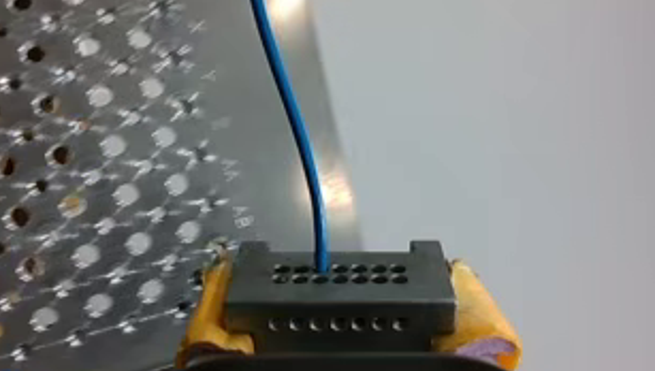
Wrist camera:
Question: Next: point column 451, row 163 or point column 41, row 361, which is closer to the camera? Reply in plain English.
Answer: I'd say point column 41, row 361.

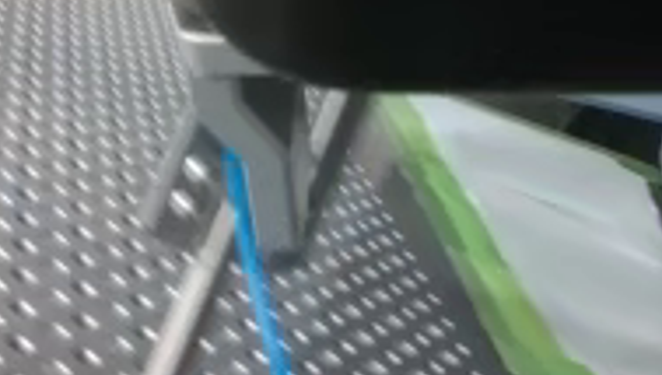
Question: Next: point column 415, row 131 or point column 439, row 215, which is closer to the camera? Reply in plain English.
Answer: I'd say point column 439, row 215.

